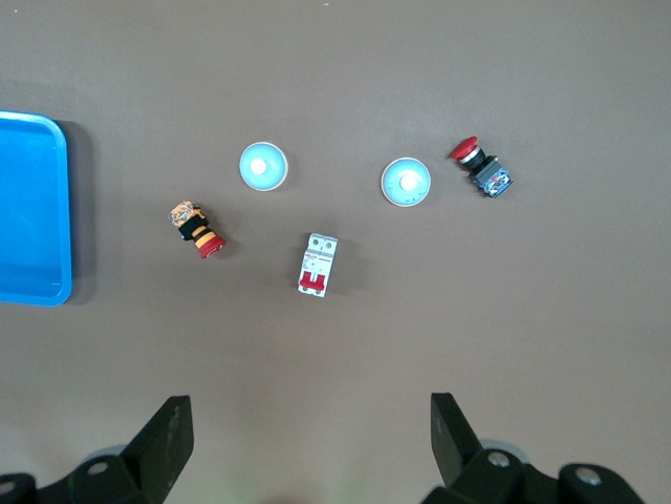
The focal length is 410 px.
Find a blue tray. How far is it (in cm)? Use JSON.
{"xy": [36, 257], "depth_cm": 58.8}
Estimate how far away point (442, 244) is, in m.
0.554
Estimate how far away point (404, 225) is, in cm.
55.2
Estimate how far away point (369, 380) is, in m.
0.600
